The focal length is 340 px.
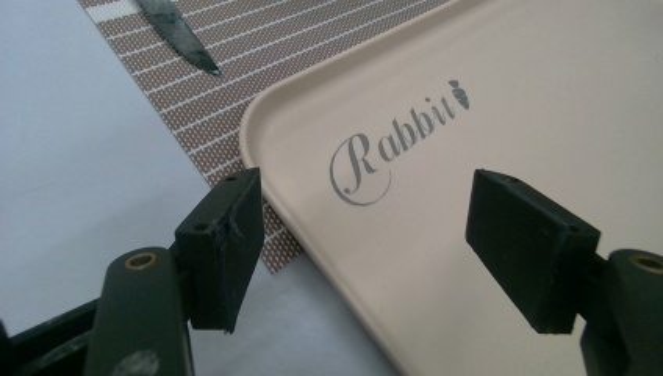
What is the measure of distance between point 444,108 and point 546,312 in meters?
0.132

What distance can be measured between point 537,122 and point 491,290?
0.349ft

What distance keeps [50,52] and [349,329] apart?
0.600 feet

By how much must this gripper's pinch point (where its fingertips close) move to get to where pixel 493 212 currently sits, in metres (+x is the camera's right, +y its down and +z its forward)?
(0.034, 0.005, -0.021)

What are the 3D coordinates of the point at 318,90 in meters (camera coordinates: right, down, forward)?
(-0.007, -0.049, 0.170)

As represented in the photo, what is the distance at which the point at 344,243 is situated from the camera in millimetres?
141

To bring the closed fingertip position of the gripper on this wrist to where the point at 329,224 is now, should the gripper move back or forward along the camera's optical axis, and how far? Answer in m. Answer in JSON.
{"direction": "forward", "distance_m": 0.032}

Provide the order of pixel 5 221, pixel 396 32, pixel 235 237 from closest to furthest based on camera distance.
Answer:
pixel 235 237
pixel 5 221
pixel 396 32

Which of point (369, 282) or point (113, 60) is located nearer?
point (369, 282)

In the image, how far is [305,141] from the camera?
0.518 ft

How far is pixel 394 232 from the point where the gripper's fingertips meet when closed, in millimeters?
44

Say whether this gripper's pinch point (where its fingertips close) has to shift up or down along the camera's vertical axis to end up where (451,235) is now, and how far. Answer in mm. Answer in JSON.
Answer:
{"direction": "down", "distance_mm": 19}

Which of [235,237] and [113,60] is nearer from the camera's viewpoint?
[235,237]

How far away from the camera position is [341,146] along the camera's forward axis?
16.0 cm

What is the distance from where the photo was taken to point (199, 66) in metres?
0.168

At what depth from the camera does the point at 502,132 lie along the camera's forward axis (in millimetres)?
185

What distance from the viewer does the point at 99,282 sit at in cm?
12.1

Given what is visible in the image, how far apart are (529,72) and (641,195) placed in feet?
0.303

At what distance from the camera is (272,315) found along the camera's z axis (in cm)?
12.7

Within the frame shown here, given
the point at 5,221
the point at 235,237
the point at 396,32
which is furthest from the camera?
the point at 396,32

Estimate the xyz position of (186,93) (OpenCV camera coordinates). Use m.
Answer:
(-0.069, -0.045, 0.162)

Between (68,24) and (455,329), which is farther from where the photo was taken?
(68,24)

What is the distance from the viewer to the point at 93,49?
0.162 meters

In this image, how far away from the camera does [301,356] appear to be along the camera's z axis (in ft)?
0.401

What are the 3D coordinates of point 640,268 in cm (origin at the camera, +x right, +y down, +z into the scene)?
(5.6, 1.5, 6.1)

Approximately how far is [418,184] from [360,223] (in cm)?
3.6
